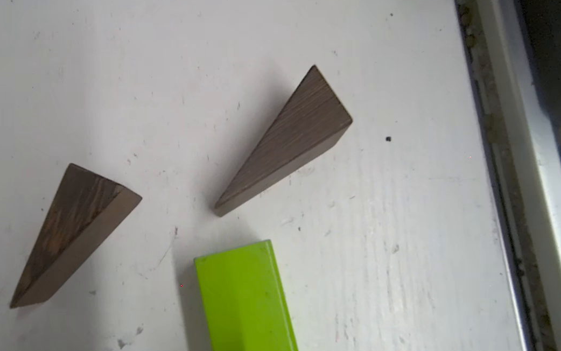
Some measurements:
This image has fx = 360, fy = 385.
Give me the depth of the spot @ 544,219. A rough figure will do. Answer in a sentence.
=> I'd estimate 18 centimetres.
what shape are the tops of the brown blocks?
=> they're triangular, tapering to a narrow point.
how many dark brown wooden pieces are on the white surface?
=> there are two dark brown wooden pieces.
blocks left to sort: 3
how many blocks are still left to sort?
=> 3 blocks
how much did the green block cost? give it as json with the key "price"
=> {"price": "can't tell from the photo"}
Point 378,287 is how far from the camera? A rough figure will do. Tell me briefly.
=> About 16 centimetres.
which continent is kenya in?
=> kenya is in africa.
